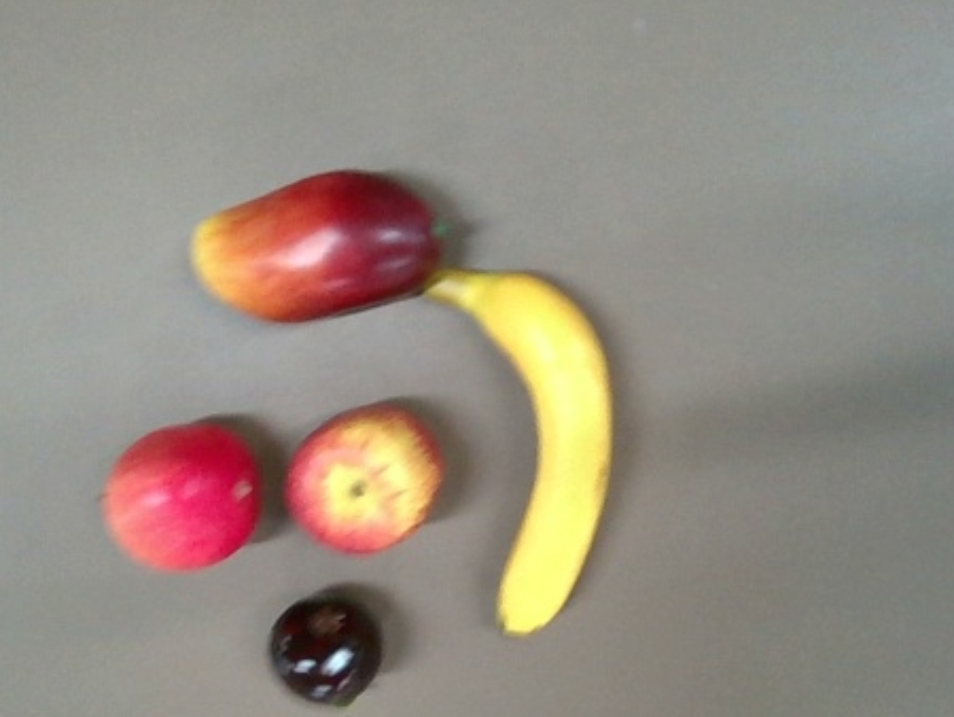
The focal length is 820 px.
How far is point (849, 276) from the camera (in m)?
0.382
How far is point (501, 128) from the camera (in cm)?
39.4
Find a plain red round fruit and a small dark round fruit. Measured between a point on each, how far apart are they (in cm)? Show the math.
Plain red round fruit: at (183, 499), depth ~ 40.1 cm
Small dark round fruit: at (323, 648), depth ~ 42.8 cm
Offset in the image plane ~ 10.2 cm
Depth offset = 42.8 - 40.1 = 2.7 cm
Straight-line distance = sqrt(offset in the image plane**2 + depth offset**2) = sqrt(10.2**2 + 2.7**2) = 10.6 cm
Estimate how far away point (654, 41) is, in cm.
37.2
